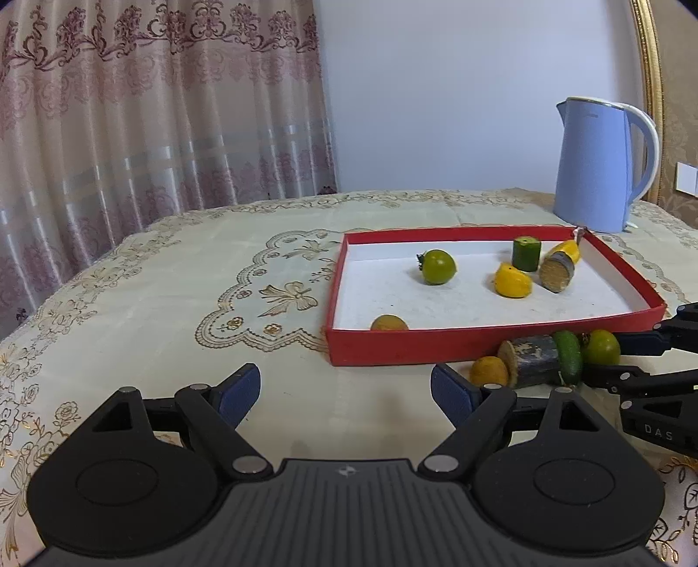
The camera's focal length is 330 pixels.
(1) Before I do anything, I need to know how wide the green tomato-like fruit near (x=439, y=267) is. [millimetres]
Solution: 36 millimetres.
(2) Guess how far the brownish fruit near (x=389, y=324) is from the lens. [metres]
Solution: 0.23 metres.
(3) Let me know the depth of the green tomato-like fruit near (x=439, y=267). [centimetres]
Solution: 31 centimetres.
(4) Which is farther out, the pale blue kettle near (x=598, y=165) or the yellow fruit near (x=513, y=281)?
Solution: The pale blue kettle.
